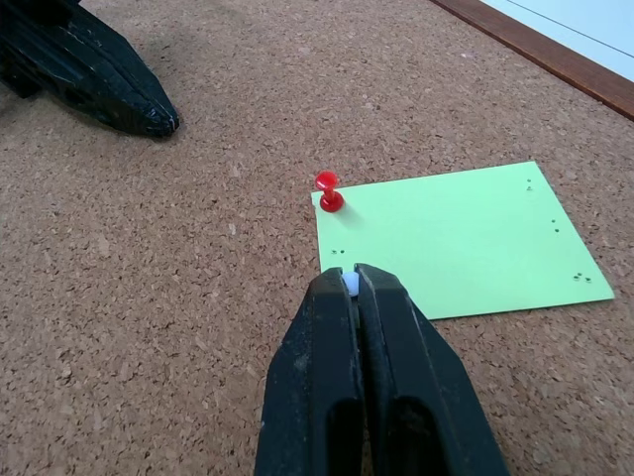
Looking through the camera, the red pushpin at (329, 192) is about 12 cm away.
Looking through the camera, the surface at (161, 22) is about 21 cm away.
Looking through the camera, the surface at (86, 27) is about 14 cm away.
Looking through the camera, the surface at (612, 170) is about 13 cm away.
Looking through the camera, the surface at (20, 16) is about 14 cm away.
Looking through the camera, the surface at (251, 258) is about 12 cm away.
